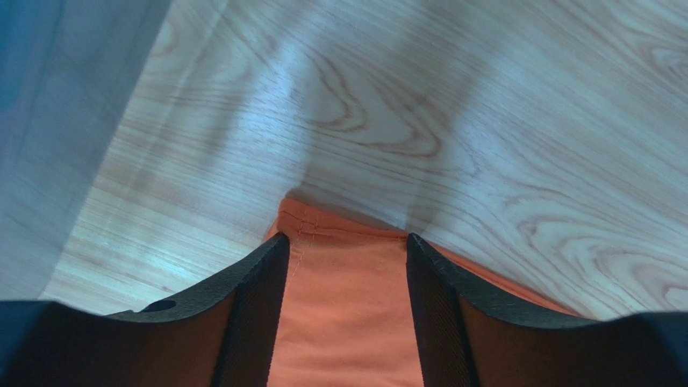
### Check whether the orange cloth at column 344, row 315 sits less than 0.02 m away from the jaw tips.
No.

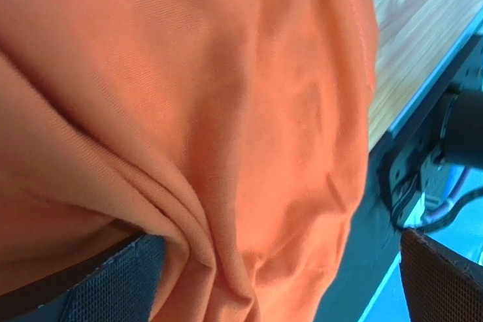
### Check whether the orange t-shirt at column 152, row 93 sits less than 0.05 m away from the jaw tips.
No.

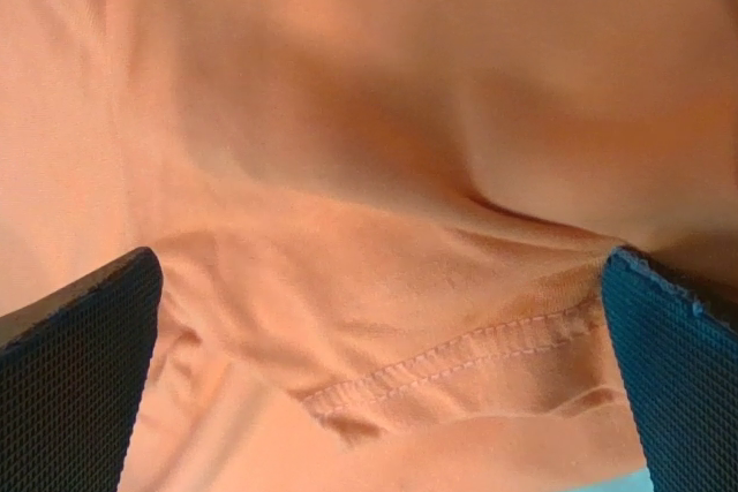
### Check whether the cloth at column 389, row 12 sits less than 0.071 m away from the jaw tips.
Yes.

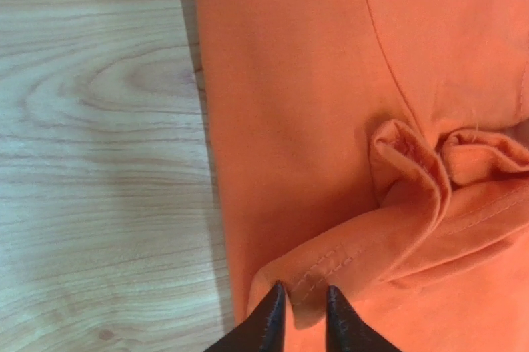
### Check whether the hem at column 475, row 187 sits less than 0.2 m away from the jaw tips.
Yes.

